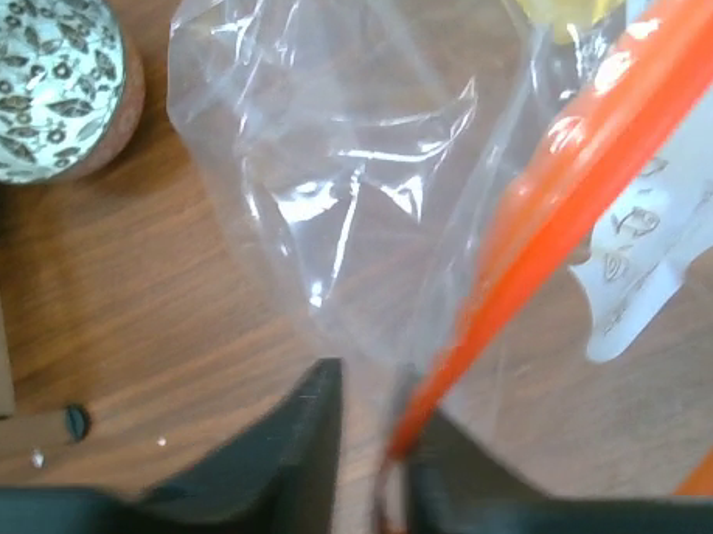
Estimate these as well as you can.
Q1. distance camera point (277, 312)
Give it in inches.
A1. 13.7

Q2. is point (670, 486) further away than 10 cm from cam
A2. yes

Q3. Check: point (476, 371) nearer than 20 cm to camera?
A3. no

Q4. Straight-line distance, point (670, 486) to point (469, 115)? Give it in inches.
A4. 8.4

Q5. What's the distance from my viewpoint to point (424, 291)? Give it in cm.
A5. 32.3

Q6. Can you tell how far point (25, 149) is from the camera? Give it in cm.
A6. 37.3

